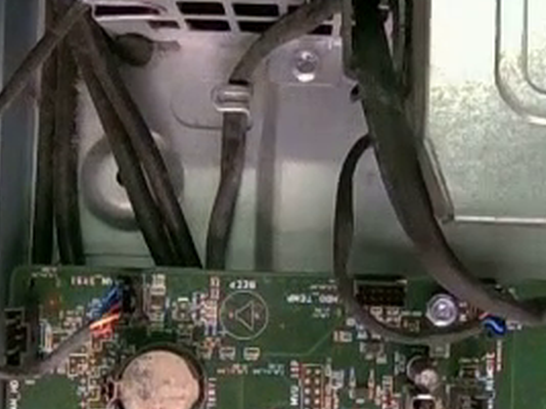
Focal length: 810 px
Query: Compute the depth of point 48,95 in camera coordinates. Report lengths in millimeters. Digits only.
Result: 226
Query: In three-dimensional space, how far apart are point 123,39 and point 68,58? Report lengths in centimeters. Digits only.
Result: 1.6
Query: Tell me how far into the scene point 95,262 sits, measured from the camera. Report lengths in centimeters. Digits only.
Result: 22.7
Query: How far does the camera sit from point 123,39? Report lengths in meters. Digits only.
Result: 0.224
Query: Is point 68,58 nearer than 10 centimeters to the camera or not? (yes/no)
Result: no
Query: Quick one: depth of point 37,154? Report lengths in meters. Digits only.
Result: 0.225
